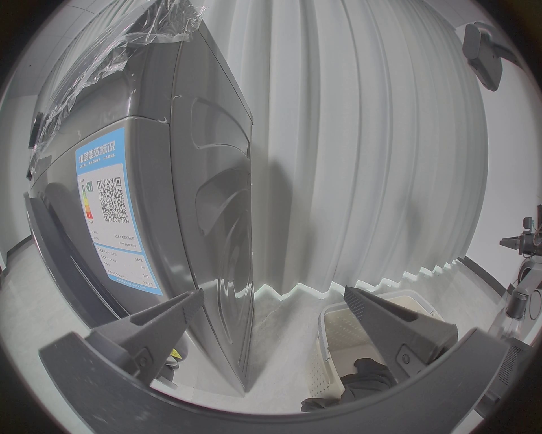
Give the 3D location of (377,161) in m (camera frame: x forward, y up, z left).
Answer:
(0.545, 0.249, -0.476)

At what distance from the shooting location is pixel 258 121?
0.508 meters

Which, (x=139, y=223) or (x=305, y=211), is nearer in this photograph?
(x=139, y=223)

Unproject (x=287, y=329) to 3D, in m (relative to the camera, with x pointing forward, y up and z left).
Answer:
(0.577, -0.522, -0.077)

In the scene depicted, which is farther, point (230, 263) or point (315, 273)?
point (315, 273)

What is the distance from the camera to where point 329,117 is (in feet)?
1.731

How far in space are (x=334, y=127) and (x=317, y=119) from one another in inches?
3.16

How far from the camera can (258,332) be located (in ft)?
1.833

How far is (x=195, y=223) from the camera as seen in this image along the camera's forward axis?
0.119 meters

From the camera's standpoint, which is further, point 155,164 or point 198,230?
point 198,230

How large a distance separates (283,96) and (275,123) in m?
0.119

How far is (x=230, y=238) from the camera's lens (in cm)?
23.6

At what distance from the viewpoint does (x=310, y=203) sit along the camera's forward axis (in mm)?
663

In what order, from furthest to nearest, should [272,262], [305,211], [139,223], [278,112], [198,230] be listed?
[272,262]
[305,211]
[278,112]
[198,230]
[139,223]

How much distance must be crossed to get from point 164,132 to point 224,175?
127 mm

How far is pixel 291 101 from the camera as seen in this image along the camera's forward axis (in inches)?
18.44

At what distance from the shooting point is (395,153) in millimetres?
564

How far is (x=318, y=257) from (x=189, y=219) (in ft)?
2.367

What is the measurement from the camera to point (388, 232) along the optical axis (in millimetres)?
672

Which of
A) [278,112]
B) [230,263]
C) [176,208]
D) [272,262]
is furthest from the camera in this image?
[272,262]

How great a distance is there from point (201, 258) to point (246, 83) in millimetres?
609

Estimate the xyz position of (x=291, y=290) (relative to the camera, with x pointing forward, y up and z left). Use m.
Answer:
(0.805, -0.433, -0.124)

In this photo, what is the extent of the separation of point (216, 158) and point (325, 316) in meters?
0.435
